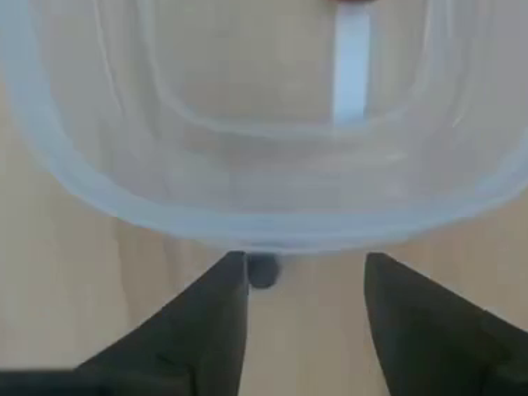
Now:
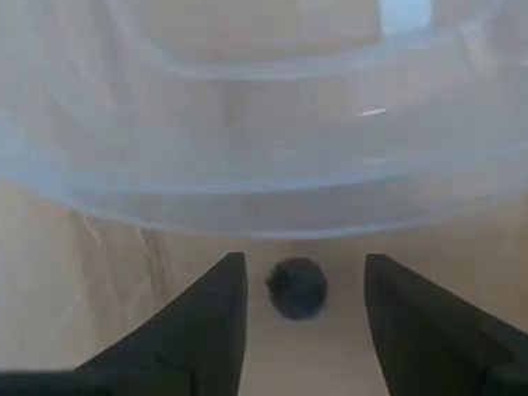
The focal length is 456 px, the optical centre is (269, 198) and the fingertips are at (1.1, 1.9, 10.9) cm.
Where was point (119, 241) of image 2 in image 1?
[147, 231]
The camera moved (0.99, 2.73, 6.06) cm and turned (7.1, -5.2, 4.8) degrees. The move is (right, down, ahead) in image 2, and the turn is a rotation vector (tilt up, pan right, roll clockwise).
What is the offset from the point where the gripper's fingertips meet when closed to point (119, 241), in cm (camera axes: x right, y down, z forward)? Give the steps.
Same point in image 1: (147, 231)
Lens distortion: small
Corrected for the turn = (147, 231) rotated by (-7.1, 5.2, -4.8) degrees = (194, 296)
Parallax in x = 194 - 119 = 75 px
Pixels from centre = 194 - 269 = -75 px
Depth = (focal length × move right - pixels from centre × move ahead) / parallax = (456 × 0.99 - (-75) × 6.06) / 75 = (451.44 - (-454.5)) / 75 = 905.94 / 75 = 12.1 cm
Right of the camera = (x - centre x) × depth / focal length = (119 - 269) × 12.1 / 456 = -4.0 cm
Down from the camera = (y - centre y) × depth / focal length = (241 - 198) × 12.1 / 456 = 1.1 cm
Offset = (right, down, depth) - fingertips = (-4.0, 1.1, 12.1) - (1.1, 1.9, 10.9) = (-5.1, -0.8, 1.2) cm
Would closing now pinch that exact spot? no
